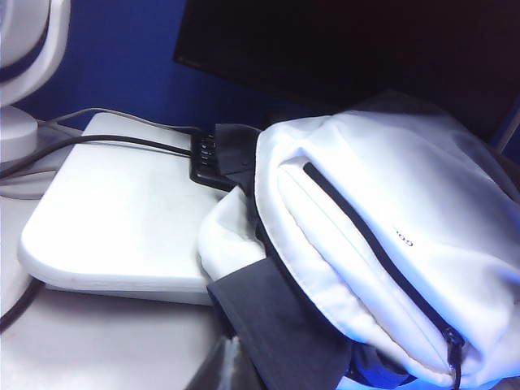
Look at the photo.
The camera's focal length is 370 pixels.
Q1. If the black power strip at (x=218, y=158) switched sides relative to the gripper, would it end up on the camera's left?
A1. No

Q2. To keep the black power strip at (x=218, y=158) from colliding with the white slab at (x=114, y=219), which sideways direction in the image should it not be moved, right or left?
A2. Left

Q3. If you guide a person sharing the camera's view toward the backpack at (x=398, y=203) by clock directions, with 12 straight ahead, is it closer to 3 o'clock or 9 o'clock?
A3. 3 o'clock

